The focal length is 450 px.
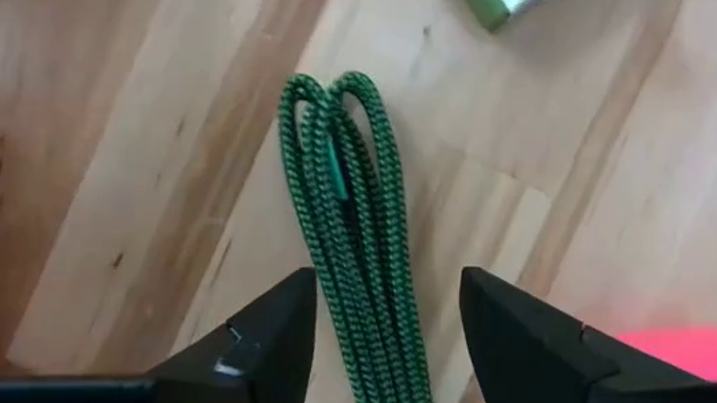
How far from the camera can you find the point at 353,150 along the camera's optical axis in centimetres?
12.7

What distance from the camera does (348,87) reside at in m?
0.129

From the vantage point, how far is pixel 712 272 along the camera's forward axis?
0.465 ft

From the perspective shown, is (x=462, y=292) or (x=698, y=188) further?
(x=698, y=188)

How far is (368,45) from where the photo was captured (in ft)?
0.442

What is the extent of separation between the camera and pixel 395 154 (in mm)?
127

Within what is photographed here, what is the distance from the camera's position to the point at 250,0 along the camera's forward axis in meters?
0.133

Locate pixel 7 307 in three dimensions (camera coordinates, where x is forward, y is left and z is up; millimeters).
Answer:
(131, 105, -32)

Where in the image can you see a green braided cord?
(357, 224)

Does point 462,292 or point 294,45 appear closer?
point 462,292

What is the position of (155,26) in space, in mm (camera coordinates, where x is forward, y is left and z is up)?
(132, 60, 52)

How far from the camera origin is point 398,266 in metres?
0.128

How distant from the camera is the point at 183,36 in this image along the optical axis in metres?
0.132

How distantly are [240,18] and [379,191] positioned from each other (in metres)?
0.066

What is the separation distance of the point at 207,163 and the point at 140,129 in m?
0.022

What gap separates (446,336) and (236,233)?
72 mm

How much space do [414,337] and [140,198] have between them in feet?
0.301
